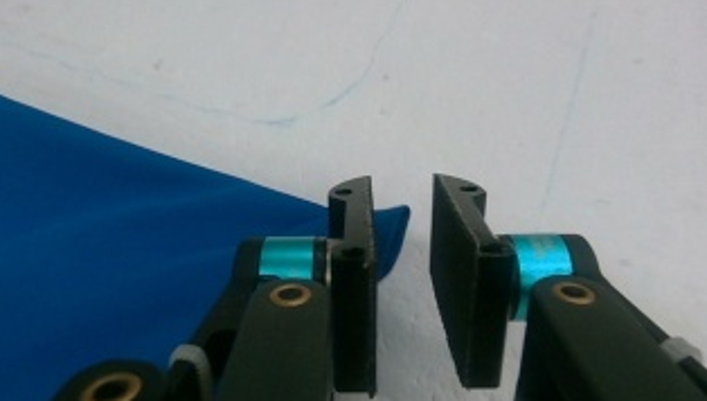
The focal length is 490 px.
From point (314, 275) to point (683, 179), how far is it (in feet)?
0.422

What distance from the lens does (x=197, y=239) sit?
0.138m

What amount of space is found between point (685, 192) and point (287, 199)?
4.72 inches

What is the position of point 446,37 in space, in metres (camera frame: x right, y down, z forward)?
(0.036, -0.062, 0.190)

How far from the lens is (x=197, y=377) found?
0.063 m

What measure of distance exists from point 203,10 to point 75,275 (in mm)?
122

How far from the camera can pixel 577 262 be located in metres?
0.082

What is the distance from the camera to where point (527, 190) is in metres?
0.150

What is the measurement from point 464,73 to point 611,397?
144 mm

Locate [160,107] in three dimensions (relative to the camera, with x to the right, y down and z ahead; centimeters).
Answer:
(-6.9, -3.3, 17.6)

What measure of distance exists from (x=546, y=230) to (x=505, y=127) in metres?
0.040

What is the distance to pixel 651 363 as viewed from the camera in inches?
2.24

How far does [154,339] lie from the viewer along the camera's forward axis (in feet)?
0.378

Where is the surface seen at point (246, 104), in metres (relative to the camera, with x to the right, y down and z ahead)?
(-0.038, -0.034, 0.175)

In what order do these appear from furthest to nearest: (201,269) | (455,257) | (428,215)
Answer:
(428,215) > (201,269) > (455,257)

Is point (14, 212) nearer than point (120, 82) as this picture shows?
Yes

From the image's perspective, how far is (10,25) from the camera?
0.206 meters

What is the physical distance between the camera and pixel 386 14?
19.8 centimetres

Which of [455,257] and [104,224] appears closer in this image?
[455,257]

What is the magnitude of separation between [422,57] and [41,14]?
162 mm

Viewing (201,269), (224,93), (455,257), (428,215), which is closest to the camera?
(455,257)

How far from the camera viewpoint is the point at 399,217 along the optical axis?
0.145 metres
